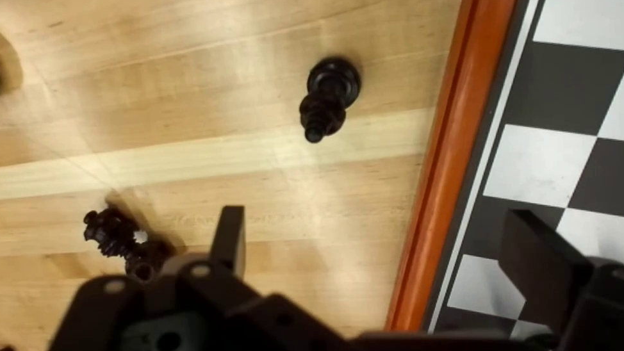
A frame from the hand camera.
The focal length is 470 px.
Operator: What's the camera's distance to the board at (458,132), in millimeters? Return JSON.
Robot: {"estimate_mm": 234}
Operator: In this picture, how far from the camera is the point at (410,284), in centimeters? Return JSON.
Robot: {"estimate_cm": 28.2}
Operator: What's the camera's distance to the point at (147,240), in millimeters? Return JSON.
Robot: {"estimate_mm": 329}
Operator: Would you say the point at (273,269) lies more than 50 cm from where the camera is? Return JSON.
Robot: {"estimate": false}
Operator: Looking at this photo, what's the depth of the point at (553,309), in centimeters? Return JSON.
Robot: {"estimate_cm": 13.4}
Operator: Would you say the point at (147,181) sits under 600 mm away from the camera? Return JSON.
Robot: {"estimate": true}
